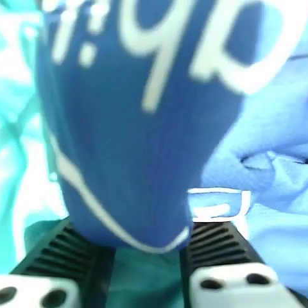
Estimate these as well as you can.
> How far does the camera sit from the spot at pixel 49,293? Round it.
7cm
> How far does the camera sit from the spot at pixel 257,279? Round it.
8cm
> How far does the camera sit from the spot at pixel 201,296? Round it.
7cm
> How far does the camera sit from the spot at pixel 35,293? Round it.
7cm
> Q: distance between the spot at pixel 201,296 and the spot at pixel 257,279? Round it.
2cm
